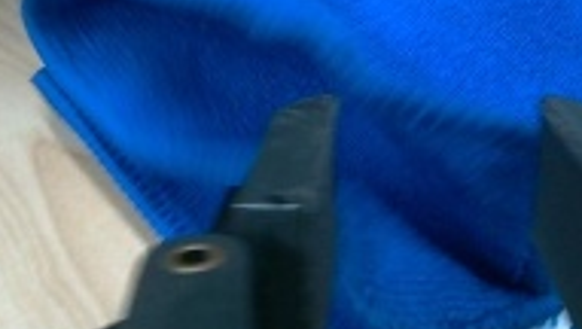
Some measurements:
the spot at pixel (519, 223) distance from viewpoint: 135 mm
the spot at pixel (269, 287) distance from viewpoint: 75 mm
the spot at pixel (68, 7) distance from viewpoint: 191 mm
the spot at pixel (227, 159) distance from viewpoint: 170 mm
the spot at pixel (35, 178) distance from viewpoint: 192 mm
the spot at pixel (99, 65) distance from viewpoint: 188 mm
